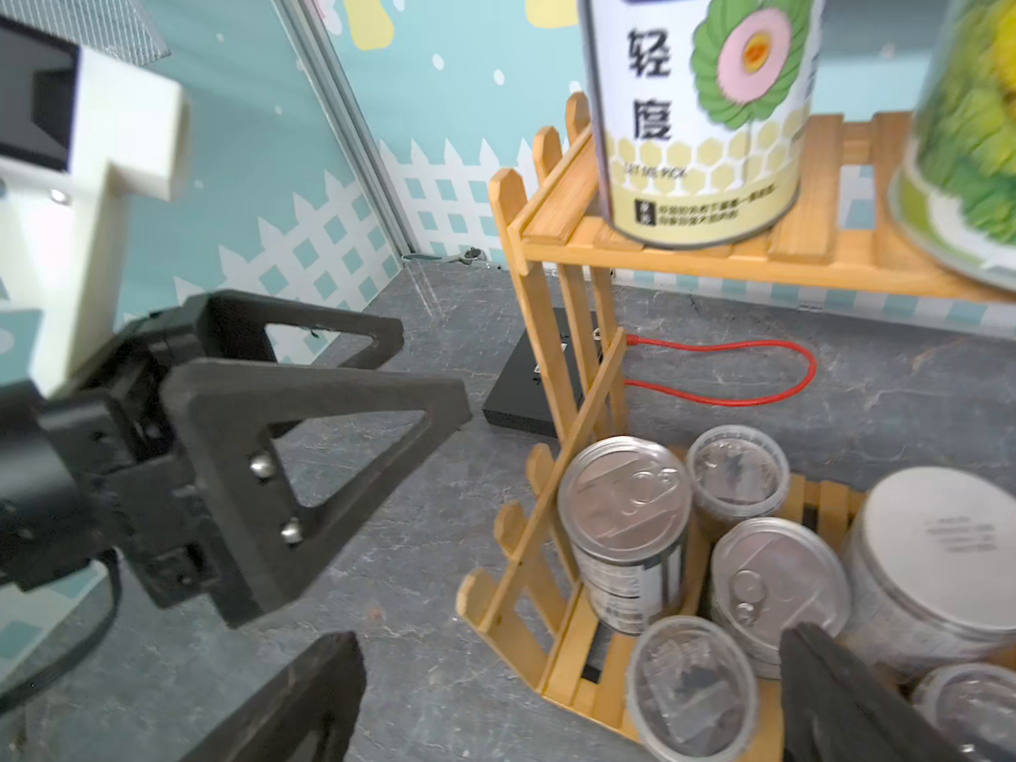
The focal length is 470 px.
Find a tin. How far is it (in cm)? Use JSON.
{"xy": [701, 71], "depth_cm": 12.5}
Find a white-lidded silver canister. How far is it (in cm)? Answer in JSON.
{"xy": [622, 500], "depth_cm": 27.5}
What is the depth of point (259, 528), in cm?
13.1
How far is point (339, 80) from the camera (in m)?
0.62
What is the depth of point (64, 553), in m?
0.15
